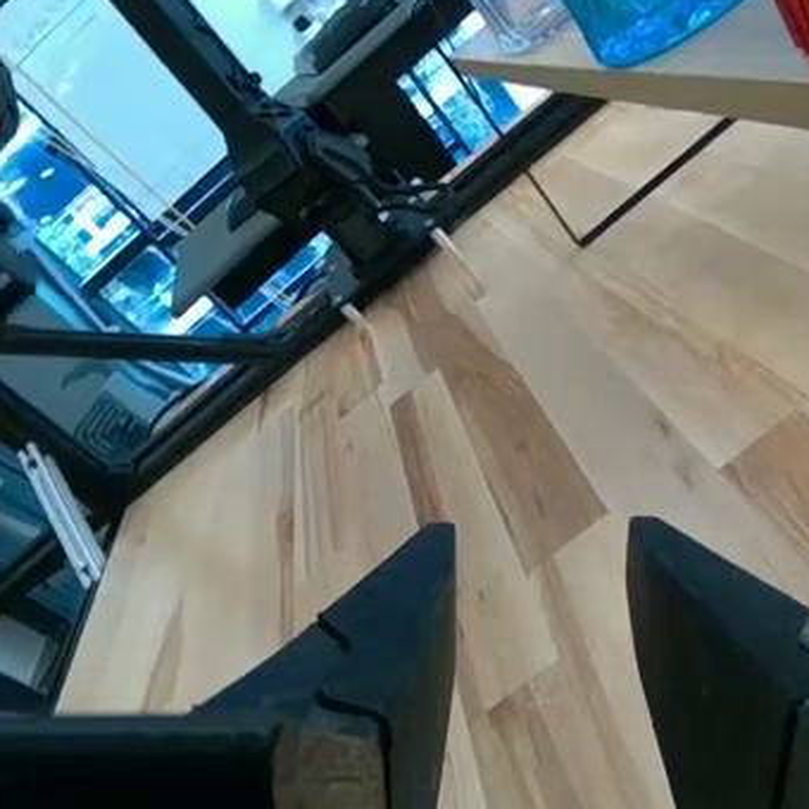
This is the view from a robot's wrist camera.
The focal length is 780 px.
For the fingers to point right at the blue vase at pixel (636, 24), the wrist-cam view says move up.
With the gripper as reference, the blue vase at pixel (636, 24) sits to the right.
